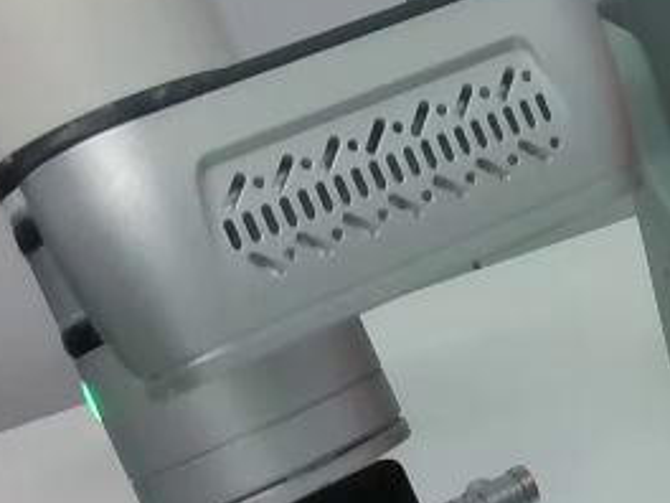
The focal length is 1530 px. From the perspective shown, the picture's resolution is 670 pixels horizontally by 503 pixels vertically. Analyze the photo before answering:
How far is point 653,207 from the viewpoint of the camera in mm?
415

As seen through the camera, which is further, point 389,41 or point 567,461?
point 567,461

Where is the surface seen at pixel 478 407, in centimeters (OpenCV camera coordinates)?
(6.0, 6.6, 64.1)

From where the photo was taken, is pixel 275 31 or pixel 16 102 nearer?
pixel 16 102

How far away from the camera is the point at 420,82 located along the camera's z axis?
271mm

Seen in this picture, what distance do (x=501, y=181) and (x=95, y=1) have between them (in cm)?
8.5

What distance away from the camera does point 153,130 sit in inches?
10.31

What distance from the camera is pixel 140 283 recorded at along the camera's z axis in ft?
0.858

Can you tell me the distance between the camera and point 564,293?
72.2 centimetres

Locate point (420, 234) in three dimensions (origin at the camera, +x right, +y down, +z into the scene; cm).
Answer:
(1.5, -0.3, 26.9)

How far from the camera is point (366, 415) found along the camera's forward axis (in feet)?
0.953

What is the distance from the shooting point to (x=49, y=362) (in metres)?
0.815

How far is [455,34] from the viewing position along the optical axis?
0.273 m

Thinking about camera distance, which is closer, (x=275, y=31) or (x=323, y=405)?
(x=323, y=405)

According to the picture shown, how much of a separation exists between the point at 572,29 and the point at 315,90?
0.162 ft

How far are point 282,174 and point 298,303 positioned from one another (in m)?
0.022

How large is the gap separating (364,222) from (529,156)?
3.3 cm

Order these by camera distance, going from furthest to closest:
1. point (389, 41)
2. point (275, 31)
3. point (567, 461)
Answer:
point (275, 31) → point (567, 461) → point (389, 41)

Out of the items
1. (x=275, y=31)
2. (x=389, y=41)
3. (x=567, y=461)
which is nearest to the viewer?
(x=389, y=41)

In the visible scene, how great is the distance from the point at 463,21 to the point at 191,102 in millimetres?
50

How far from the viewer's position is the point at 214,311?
10.31 inches

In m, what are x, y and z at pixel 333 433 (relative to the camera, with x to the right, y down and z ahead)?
(0.000, 0.034, 0.286)
